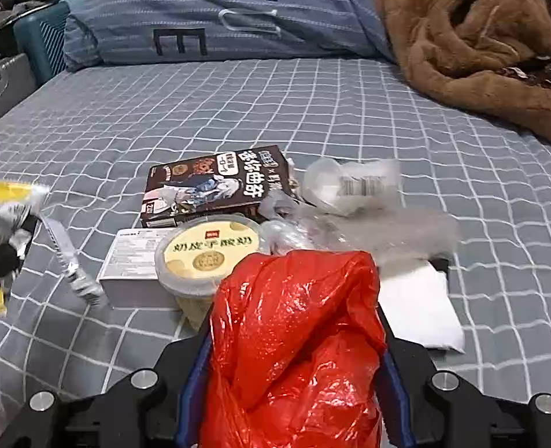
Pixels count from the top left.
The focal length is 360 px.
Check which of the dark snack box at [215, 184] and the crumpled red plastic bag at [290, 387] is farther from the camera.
The dark snack box.
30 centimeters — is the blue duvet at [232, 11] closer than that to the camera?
No.
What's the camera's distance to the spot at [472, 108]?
Roughly 57.2 centimeters.
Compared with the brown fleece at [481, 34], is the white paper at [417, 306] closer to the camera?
Yes.
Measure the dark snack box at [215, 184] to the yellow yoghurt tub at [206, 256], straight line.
Roughly 12.0 centimeters.
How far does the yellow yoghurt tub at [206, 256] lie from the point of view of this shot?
Roughly 25.2 centimeters.
